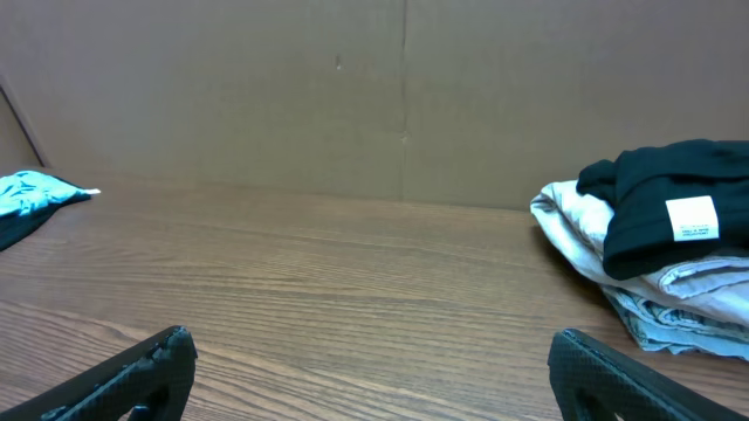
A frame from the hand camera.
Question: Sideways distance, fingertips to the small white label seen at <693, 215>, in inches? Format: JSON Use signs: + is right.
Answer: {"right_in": 9.2}

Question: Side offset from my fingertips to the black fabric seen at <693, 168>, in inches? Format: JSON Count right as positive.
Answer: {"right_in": 11.2}

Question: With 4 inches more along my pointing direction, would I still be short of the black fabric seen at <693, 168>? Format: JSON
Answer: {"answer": true}

